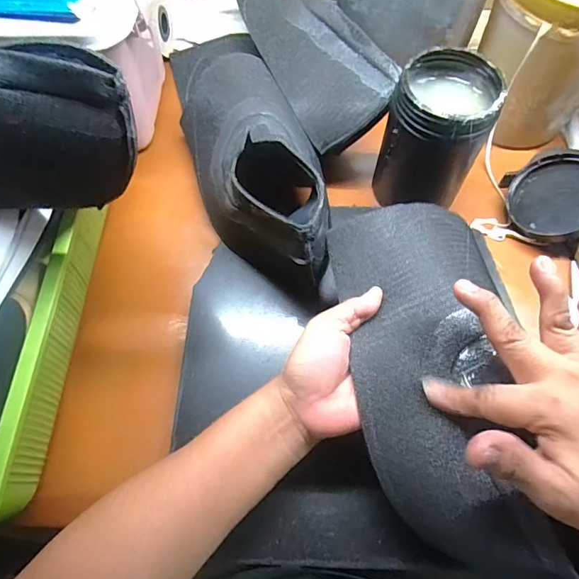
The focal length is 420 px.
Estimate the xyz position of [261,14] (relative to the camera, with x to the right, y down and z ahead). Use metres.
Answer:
(-0.032, -0.310, 0.484)

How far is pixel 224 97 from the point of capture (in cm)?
43.7

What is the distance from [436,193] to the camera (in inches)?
16.74

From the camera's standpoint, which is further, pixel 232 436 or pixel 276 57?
pixel 276 57

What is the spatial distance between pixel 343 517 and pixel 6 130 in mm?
344

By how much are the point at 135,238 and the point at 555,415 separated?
41.5cm

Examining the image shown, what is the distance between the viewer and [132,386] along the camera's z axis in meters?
0.49

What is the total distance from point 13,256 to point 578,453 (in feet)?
1.21

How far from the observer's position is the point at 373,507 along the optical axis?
12.97 inches

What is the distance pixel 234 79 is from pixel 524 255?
0.36m

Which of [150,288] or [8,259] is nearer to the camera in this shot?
[8,259]

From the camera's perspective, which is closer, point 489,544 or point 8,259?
point 489,544

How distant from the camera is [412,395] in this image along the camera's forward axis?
29.4 cm

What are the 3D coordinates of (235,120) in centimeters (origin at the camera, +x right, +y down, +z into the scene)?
(-5.1, -16.1, 40.8)

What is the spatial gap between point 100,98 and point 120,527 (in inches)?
10.35

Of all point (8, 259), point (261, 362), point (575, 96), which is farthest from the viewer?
point (575, 96)

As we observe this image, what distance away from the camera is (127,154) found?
0.864ft

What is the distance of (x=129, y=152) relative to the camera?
10.33 inches

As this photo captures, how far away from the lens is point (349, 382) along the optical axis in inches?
12.06

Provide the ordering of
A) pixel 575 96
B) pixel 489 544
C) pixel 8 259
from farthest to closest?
pixel 575 96 → pixel 8 259 → pixel 489 544

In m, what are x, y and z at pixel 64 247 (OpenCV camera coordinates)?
(-0.180, -0.033, 0.340)

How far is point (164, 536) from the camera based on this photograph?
0.27m

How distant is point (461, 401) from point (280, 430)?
0.406 feet
